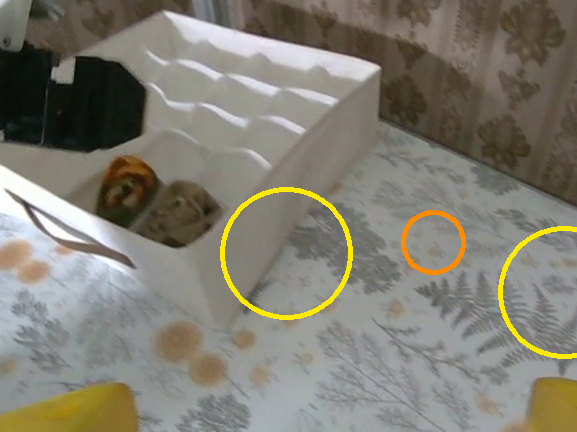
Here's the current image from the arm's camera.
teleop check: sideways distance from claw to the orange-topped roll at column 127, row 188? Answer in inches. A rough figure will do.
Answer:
7 left
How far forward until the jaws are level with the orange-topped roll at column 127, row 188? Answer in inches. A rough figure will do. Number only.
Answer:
14
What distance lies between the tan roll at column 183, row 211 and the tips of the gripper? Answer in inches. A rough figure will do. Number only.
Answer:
15
